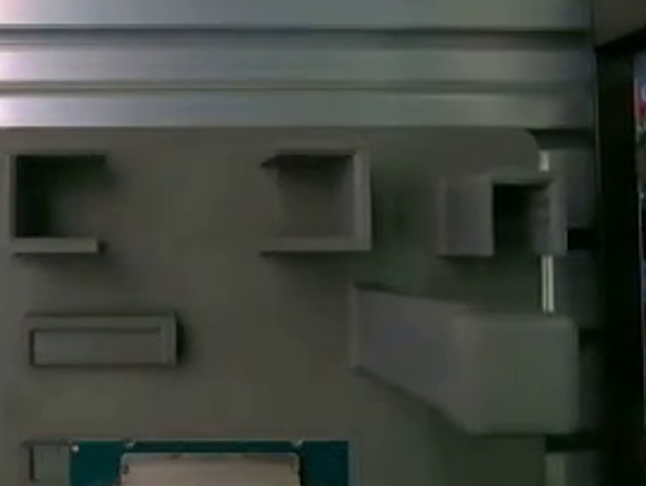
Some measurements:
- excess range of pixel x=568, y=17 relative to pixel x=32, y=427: 5 cm
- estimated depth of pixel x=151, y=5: 36 cm
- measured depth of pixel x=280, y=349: 36 cm
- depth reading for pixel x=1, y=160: 31 cm
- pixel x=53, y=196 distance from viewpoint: 35 cm
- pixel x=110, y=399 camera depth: 35 cm
